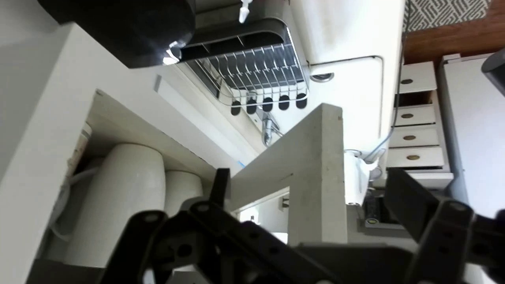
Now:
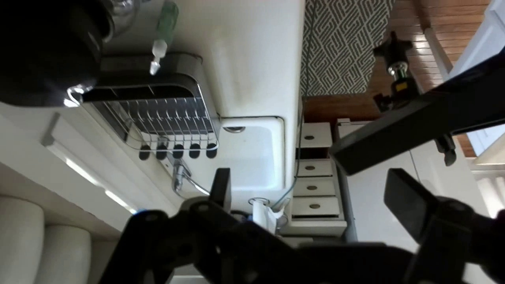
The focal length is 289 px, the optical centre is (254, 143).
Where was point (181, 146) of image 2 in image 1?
[270, 99]
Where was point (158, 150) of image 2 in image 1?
[247, 104]
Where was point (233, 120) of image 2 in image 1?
[324, 66]
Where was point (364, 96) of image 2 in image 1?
[483, 23]
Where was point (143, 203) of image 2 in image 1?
[237, 158]
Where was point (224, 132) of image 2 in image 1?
[312, 82]
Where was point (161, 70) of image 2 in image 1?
[249, 17]
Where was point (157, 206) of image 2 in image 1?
[250, 160]
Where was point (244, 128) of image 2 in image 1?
[332, 76]
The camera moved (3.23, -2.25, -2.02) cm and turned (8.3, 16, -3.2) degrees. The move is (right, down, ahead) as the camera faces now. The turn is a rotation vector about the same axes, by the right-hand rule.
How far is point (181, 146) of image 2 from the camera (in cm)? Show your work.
In image 1: (270, 99)
Lens distortion: small
Corrected for the turn = (270, 99) rotated by (-8.3, -16, 3.2) degrees = (190, 140)
Shift in x = 190 − 181 = 9 px, too small to triangulate
Depth ≈ 96.8 cm
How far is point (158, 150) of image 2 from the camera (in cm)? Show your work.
In image 1: (247, 104)
Lens distortion: small
Corrected for the turn = (247, 104) rotated by (-8.3, -16, 3.2) degrees = (165, 143)
Shift in x = 165 − 158 = 7 px, too small to triangulate
Depth ≈ 97.3 cm
